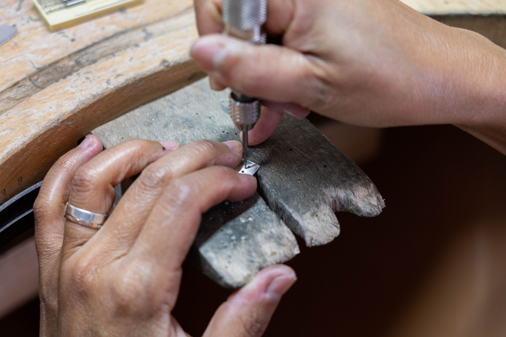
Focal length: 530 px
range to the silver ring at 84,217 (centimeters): 25
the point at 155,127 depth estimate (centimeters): 30
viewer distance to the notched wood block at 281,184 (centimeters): 26
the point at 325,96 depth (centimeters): 23
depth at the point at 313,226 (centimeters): 24
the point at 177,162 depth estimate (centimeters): 24
